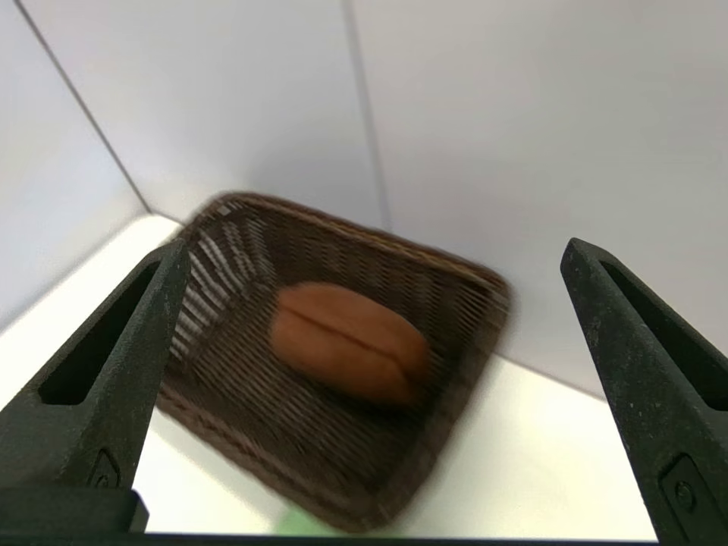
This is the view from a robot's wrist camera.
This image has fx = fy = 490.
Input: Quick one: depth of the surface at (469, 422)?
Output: 0.40 meters
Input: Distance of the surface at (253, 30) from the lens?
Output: 0.31 meters
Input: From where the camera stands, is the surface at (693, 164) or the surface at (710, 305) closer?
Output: the surface at (693, 164)
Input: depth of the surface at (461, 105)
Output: 0.27 meters
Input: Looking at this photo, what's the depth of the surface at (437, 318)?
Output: 0.39 meters
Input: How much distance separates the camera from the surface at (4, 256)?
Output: 0.53 meters
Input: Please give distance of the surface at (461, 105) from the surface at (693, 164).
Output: 0.11 meters
